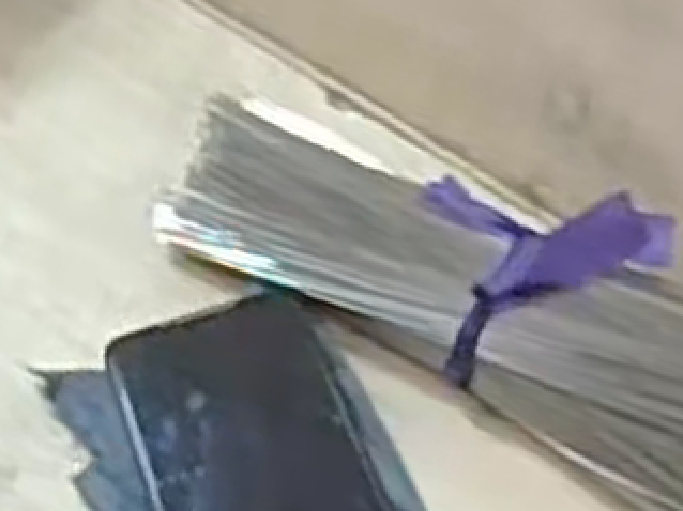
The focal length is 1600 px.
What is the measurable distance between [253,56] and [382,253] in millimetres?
146

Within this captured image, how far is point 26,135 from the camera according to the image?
0.673m

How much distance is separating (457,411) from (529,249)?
0.221 ft

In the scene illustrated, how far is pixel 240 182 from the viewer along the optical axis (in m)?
0.621

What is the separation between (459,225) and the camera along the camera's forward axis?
23.80 inches

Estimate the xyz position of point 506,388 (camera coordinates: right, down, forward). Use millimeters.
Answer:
(59, 48, 582)

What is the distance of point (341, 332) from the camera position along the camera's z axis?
610mm

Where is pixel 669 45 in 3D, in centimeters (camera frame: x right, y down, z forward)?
(11.7, -7.5, 59.9)

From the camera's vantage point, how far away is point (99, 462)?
1.864 feet

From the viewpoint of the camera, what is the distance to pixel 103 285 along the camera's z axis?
62.1cm

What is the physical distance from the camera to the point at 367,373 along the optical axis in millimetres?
604

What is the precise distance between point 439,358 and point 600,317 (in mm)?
61

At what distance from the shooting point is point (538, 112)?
65.2 cm

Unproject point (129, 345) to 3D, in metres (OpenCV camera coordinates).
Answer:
(-0.078, 0.033, 0.589)

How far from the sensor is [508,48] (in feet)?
2.110
